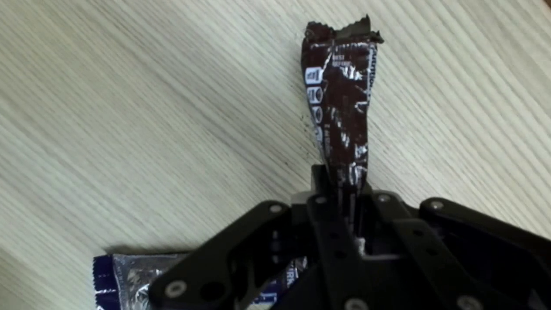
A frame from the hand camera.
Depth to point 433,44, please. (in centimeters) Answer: 19.2
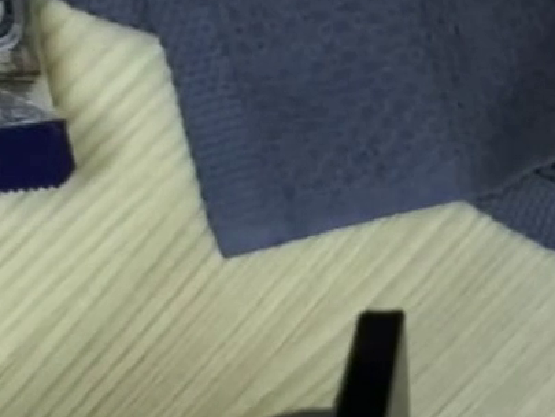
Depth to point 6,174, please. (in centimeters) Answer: 26.0
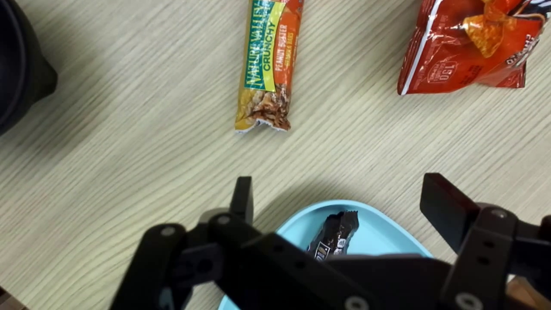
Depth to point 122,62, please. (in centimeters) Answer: 25.1
